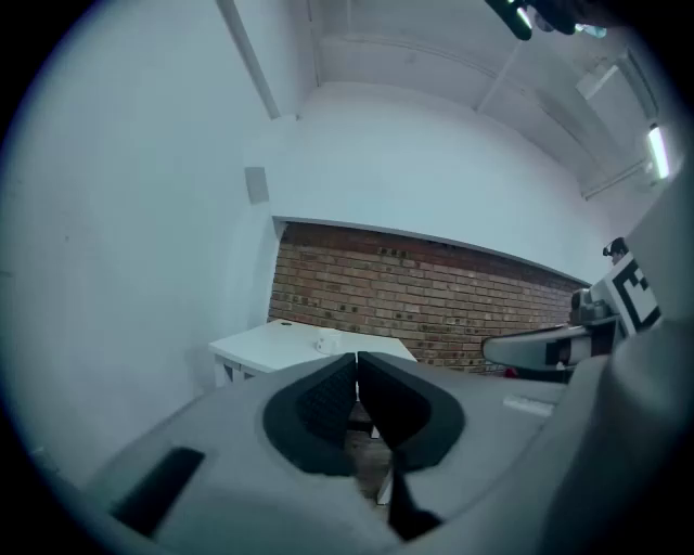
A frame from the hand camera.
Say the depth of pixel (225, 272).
30.4 inches
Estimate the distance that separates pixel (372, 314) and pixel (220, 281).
35.7 inches
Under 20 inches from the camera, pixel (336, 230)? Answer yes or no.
no
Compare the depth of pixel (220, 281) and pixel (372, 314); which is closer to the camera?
pixel (220, 281)
